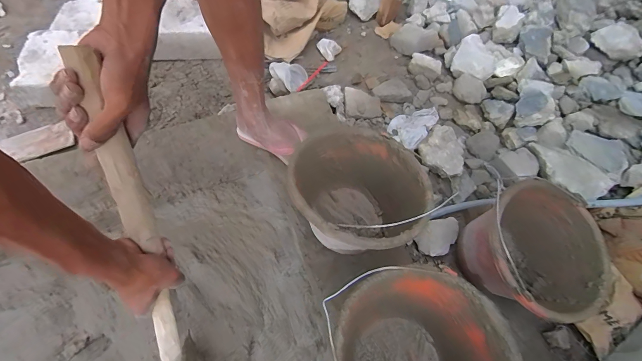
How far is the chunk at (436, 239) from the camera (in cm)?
68.9
